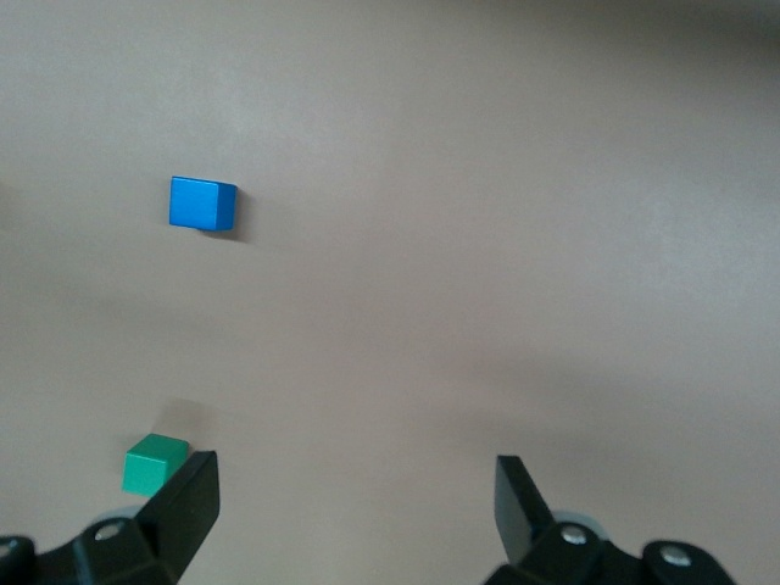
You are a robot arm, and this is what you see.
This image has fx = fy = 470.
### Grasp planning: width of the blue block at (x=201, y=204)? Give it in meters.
Something like 0.063 m.

